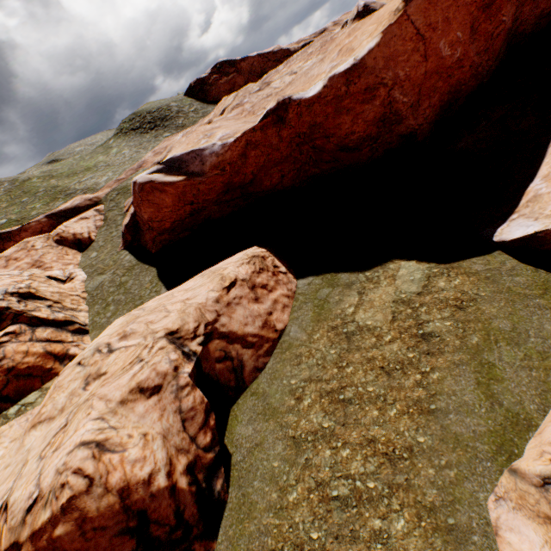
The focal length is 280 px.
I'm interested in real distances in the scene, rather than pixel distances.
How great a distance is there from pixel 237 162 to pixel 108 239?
16.3 meters

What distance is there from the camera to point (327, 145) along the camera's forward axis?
757 inches

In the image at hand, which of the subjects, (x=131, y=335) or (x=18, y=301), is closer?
(x=131, y=335)

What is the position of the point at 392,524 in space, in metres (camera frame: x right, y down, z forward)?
(3.28, 7.00, 7.74)

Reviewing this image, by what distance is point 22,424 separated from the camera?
38.8ft

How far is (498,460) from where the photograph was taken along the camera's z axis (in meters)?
8.09

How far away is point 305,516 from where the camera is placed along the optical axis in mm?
8312

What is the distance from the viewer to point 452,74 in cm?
1858

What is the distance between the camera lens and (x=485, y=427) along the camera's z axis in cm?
869

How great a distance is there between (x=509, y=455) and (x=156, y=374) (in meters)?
11.5

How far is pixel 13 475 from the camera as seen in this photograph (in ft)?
29.8

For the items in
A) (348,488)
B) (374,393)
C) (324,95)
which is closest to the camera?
(348,488)

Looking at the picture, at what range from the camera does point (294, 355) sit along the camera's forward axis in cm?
1252

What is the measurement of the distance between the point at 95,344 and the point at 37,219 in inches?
1015

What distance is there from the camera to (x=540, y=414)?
8.52 meters

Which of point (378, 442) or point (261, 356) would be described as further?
point (261, 356)

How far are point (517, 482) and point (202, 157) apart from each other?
68.3 feet

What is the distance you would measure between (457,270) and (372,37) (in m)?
14.2

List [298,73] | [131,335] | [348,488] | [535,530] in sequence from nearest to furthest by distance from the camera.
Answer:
[535,530], [348,488], [131,335], [298,73]

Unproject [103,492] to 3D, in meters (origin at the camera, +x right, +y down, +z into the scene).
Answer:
(-4.77, 6.01, 7.65)

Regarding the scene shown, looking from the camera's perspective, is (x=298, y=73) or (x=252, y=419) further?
(x=298, y=73)

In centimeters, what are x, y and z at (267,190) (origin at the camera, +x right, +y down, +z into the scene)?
(-64, -658, 2139)

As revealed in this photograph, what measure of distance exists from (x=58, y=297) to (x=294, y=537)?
2034cm
